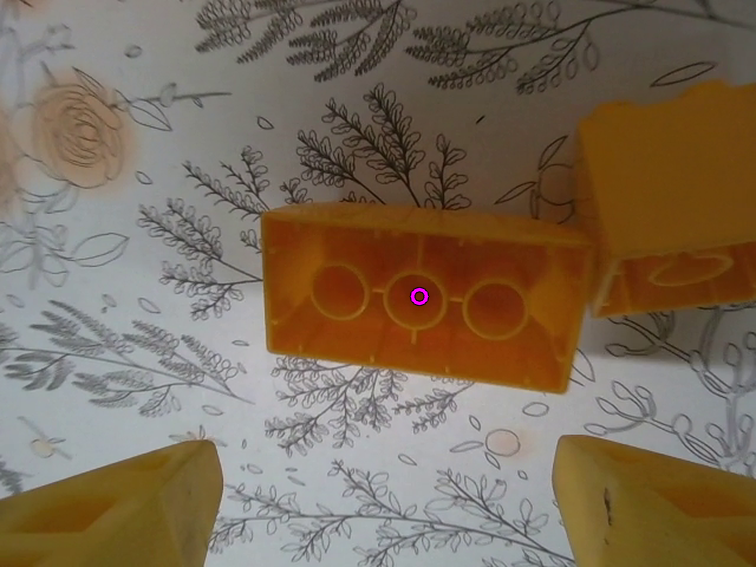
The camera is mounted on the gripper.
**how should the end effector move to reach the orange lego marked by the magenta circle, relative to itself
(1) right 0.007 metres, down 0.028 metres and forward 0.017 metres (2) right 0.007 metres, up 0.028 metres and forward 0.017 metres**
2

